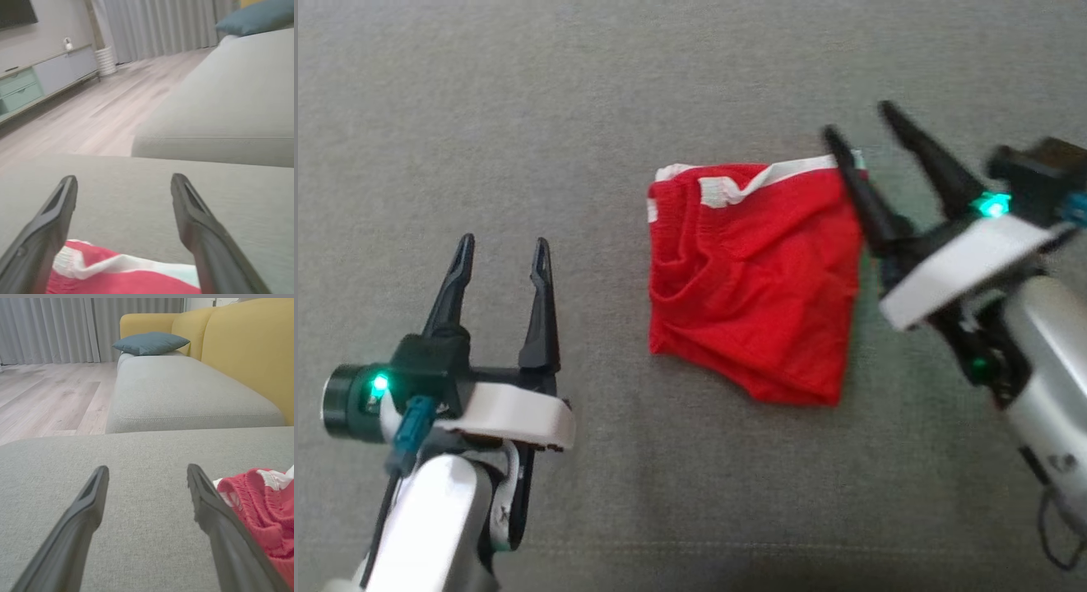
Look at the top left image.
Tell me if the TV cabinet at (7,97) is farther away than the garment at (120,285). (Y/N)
Y

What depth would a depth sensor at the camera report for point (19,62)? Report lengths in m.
2.51 m

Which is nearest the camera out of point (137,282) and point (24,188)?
point (137,282)

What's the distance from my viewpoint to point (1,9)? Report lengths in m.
2.24 m

